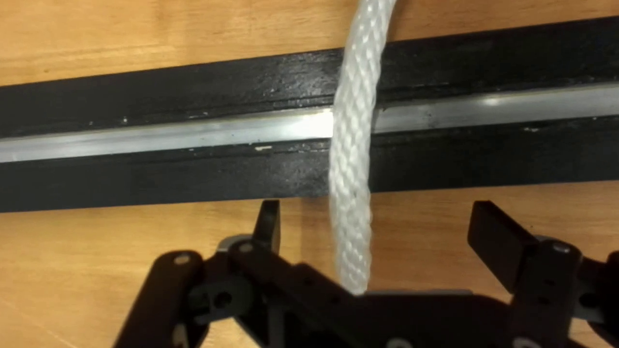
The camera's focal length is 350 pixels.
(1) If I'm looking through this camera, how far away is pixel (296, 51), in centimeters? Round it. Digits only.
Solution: 22
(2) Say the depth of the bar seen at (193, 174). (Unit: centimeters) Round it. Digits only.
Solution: 17
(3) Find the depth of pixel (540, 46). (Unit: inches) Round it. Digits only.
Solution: 6
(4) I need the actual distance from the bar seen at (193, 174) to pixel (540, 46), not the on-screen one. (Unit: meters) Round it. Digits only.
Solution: 0.17
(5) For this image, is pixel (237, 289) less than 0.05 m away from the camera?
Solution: no
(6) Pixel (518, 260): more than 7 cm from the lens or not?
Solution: yes
